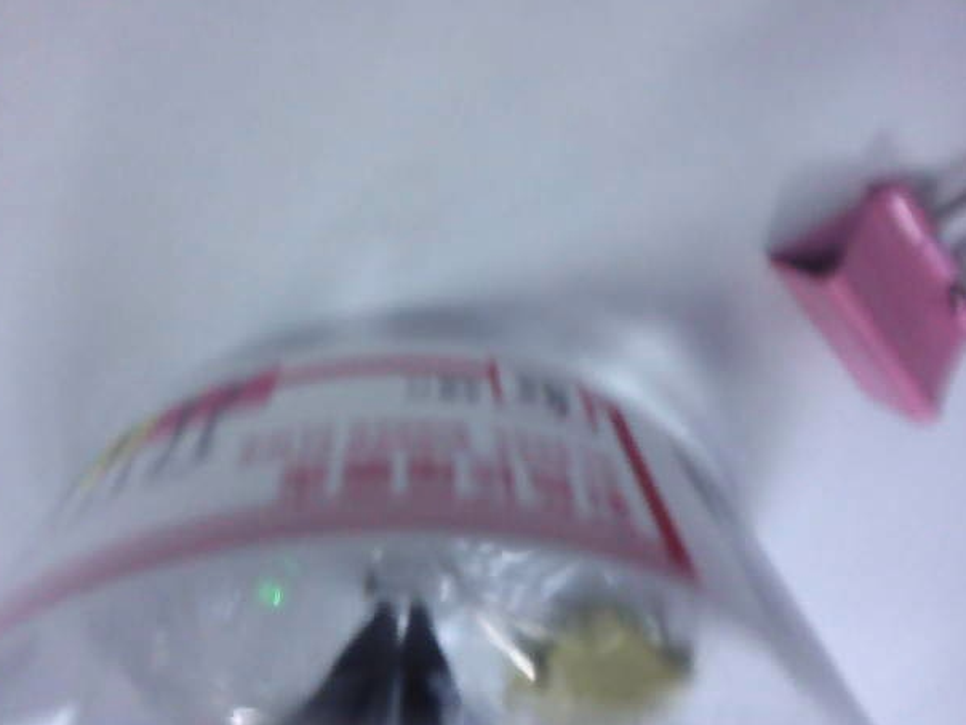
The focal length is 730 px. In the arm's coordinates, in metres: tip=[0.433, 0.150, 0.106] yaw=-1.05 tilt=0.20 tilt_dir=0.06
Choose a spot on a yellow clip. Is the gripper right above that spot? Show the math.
Yellow clip: at (600, 663)
Spot straight below the gripper: (406, 564)
Error right in the picture ≈ 0.031 m
Error up in the picture ≈ -0.024 m
Picture right, in the arm's axes = (cos(yaw), sin(yaw)) = (cos(-1.05), sin(-1.05)) = (0.498, -0.867)
Picture up, in the arm's axes = (-sin(yaw), cos(yaw)) = (0.867, 0.498)
Move = error right × picture right + error up × picture up = 0.031 × (0.498, -0.867) + (-0.024) × (0.867, 0.498) = (-0.005, -0.039) m
Target = tip + move = (0.433, 0.150) + (-0.005, -0.039) = (0.428, 0.111) m
Distance to move = √((-0.005)² + (-0.039)²) = 0.039 m
Lined up (within 0.02 m)? 0.039 ≥ 0.02, so no
